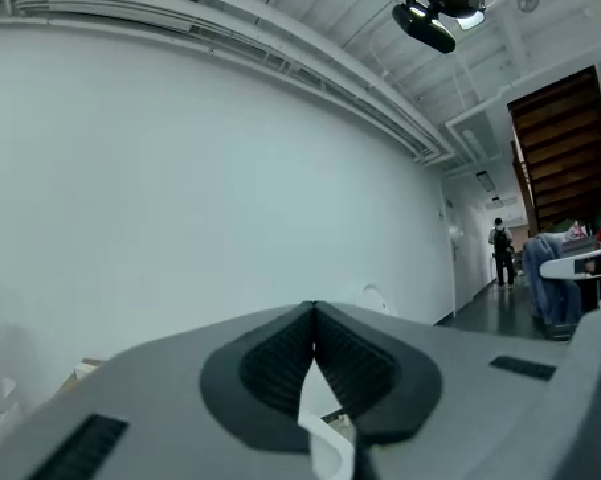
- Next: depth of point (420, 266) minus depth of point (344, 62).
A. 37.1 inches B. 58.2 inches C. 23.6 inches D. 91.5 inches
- A
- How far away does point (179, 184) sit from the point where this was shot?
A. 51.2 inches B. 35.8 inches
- B
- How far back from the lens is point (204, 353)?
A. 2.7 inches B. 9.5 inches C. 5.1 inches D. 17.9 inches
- A
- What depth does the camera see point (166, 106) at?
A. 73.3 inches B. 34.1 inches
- B
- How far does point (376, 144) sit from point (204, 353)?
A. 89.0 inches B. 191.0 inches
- A
